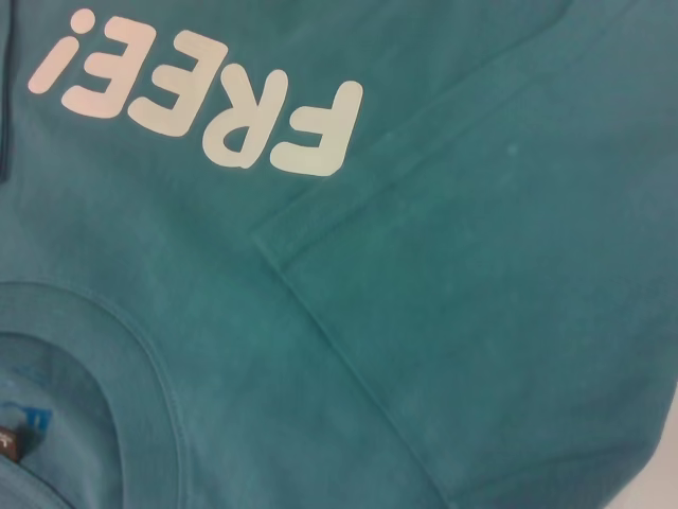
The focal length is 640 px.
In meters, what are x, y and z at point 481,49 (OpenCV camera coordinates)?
(0.060, -0.093, 0.286)

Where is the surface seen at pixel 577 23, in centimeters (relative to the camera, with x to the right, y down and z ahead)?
(10.0, -10.2, 27.9)

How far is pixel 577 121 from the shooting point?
0.266m

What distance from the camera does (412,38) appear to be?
295 mm

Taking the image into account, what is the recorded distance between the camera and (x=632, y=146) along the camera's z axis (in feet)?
0.845

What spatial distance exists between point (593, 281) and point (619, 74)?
0.089 m

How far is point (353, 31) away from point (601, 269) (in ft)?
0.512

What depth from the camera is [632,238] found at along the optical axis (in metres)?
0.247

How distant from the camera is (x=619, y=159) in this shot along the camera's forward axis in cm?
25.7

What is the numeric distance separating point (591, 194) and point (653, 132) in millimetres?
36

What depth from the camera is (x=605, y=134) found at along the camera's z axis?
0.262 m

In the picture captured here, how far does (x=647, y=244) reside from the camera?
0.245 metres

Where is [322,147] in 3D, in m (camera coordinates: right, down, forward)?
(-0.010, -0.051, 0.290)

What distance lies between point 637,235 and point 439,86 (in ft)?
0.345

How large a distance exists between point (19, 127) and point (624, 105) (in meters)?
0.292

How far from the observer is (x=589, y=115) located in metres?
0.265

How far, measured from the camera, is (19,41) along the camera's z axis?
0.354 m
